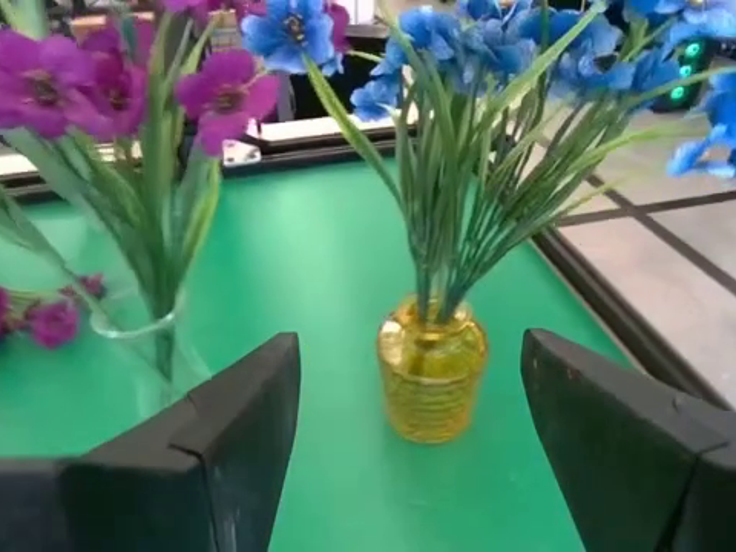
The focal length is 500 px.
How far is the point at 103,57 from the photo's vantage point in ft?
0.530

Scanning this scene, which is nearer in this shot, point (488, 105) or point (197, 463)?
point (197, 463)

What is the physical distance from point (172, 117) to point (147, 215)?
4.6cm

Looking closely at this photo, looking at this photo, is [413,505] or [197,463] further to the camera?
[413,505]

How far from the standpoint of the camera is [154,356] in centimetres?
25.5

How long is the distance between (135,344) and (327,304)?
0.775 feet

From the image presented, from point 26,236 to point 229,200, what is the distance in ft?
1.422

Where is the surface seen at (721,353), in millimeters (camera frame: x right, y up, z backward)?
(1023, -224, -1453)

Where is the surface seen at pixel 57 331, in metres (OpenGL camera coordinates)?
(-0.272, -0.049, -0.424)

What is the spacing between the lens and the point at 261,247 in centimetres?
54.6

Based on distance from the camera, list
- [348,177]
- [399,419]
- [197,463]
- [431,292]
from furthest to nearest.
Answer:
[348,177] → [399,419] → [431,292] → [197,463]

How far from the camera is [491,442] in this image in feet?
1.135

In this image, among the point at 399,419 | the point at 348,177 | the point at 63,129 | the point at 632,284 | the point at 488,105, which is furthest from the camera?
the point at 632,284

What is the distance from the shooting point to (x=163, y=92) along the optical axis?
0.180 meters

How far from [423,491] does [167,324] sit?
7.55 inches

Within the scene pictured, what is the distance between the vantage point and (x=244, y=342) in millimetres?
431

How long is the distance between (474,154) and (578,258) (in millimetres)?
293

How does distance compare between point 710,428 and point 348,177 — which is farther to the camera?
point 348,177

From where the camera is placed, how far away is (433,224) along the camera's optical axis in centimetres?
26.9

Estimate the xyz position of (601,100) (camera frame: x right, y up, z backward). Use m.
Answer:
(0.106, 0.079, -0.225)

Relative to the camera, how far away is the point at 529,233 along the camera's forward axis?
0.252 m

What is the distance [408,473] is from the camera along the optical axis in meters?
0.329

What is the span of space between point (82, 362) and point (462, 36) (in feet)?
1.290
